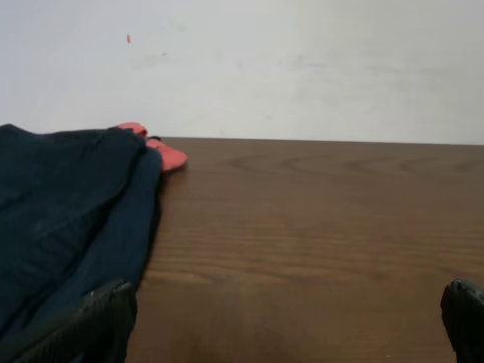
**Question:** From the tips of the fingers, how far is it to the navy fabric at (61, 187), in inches?
**Answer:** 15

